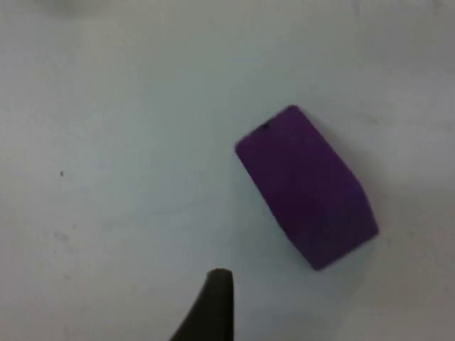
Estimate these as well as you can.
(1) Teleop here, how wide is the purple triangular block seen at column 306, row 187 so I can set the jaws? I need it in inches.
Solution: 1.2 inches
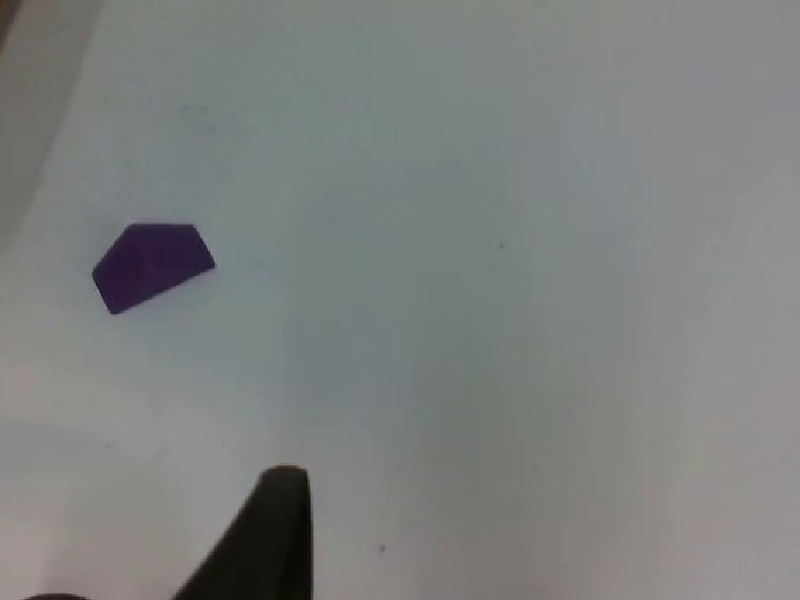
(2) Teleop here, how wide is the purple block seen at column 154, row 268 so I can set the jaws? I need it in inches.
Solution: 1.5 inches
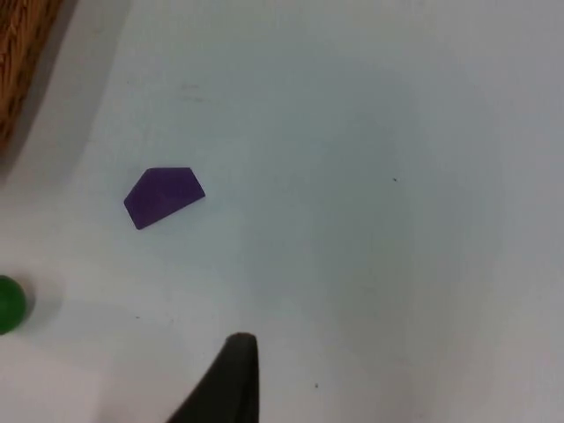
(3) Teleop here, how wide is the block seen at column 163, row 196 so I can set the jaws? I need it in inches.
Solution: 1.5 inches
